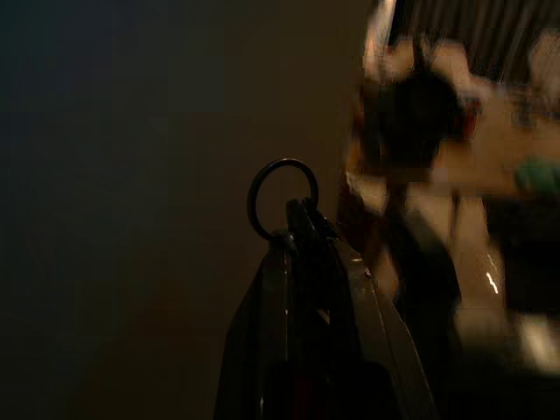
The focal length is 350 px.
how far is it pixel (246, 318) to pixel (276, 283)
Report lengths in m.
Somewhere around 0.011 metres.

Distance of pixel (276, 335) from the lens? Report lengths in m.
About 0.070 metres from the camera.

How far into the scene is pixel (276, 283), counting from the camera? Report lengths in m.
About 0.082 metres.

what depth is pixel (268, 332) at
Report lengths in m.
I'd estimate 0.071 metres.

